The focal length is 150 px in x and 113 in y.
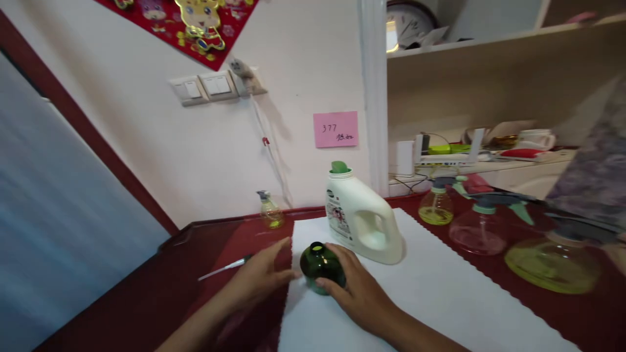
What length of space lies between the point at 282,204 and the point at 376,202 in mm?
402

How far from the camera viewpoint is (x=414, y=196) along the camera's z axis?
57.7cm

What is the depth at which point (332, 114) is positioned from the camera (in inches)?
18.70

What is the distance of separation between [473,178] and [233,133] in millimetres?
897

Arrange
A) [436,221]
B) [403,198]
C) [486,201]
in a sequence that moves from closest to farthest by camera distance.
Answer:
[486,201]
[436,221]
[403,198]

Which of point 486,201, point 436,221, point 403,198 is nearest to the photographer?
point 486,201

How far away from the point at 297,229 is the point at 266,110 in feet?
1.64

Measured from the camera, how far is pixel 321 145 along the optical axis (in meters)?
0.52

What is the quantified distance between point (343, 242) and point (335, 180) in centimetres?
22.7

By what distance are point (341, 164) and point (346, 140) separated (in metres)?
0.21

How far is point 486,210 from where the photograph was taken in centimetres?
31.4

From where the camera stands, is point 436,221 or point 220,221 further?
point 220,221

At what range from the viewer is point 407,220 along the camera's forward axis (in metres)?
0.47

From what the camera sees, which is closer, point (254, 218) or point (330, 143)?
point (330, 143)

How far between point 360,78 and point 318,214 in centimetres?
60.2

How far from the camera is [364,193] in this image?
30.8cm

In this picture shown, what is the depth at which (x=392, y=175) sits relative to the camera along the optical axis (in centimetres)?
63.2

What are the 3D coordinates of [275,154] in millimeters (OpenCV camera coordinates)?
(-112, -95, 526)

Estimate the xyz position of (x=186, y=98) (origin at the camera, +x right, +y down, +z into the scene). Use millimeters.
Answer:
(-346, -292, 442)

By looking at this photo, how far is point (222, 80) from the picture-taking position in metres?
0.42

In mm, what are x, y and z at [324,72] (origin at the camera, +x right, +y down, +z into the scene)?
(46, -383, 433)

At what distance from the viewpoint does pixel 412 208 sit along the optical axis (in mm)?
558
